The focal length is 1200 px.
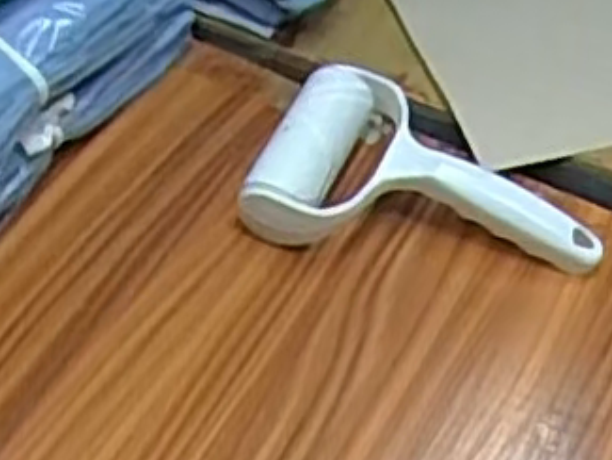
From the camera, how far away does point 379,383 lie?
23.85 inches

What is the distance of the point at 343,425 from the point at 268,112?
22.2 cm

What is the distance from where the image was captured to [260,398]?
0.61 m

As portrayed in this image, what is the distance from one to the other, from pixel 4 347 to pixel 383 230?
209mm

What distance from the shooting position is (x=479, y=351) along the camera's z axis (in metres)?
0.62

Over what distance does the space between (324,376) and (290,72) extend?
0.732 ft

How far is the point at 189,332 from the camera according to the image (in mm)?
631

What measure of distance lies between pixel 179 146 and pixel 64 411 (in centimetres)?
18.7

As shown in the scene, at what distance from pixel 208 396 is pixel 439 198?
0.16m

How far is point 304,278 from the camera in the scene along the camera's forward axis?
25.66 inches

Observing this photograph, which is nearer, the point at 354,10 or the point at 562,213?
the point at 562,213

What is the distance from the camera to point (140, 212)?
26.78 inches

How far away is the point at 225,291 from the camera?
648 mm

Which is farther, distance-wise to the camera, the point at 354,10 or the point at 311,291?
the point at 354,10

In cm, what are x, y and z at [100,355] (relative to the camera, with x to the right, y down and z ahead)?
(-10.3, 6.3, 61.7)

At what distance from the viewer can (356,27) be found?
78.3 cm

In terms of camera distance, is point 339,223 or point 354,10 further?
point 354,10

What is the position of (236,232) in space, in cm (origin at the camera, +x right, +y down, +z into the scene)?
(-3.8, 0.2, 67.1)

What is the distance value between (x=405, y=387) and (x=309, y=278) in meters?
0.09

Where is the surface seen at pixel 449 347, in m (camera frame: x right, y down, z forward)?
(0.074, 0.061, 0.622)

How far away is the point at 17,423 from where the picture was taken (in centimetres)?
59.1
